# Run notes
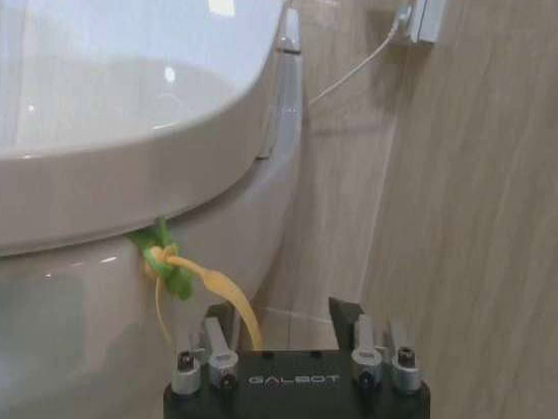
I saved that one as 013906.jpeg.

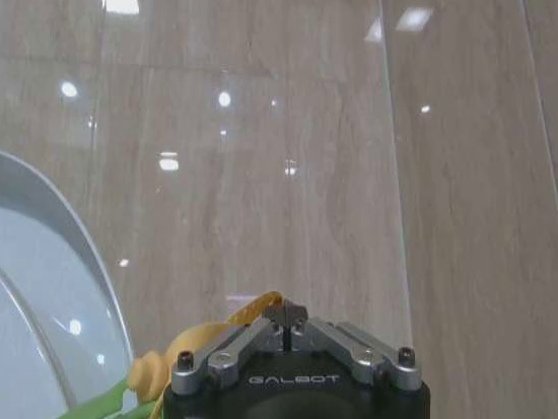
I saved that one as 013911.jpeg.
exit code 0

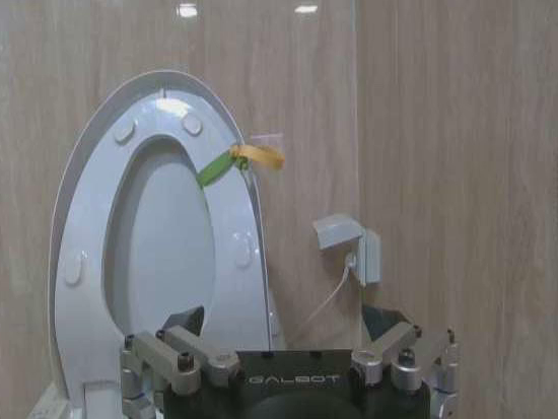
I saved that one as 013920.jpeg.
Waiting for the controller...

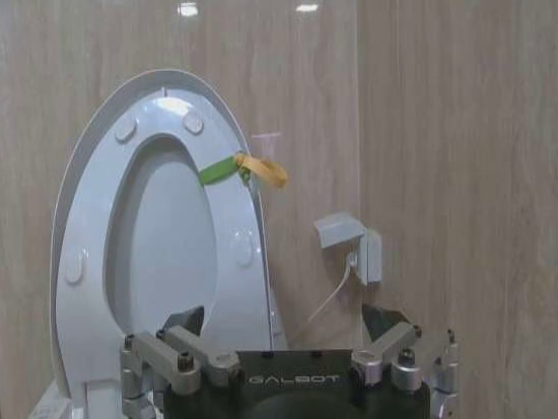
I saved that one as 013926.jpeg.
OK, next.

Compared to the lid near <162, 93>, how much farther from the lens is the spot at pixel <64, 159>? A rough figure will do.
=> About 9 inches.
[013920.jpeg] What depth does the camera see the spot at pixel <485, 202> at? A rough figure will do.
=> About 18 inches.
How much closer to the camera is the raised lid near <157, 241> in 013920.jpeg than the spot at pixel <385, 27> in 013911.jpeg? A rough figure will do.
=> 11 inches.
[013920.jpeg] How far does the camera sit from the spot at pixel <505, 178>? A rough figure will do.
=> About 16 inches.
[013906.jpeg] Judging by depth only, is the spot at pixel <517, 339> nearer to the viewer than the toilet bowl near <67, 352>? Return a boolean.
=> False
